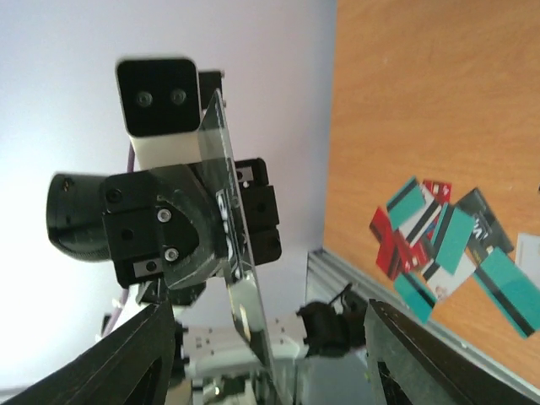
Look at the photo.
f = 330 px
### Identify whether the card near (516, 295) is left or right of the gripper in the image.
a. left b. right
b

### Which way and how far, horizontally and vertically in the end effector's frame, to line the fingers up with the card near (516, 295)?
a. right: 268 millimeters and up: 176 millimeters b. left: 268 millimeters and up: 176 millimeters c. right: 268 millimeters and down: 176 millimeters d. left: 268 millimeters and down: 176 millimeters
c

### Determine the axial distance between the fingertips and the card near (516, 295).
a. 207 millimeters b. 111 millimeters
a

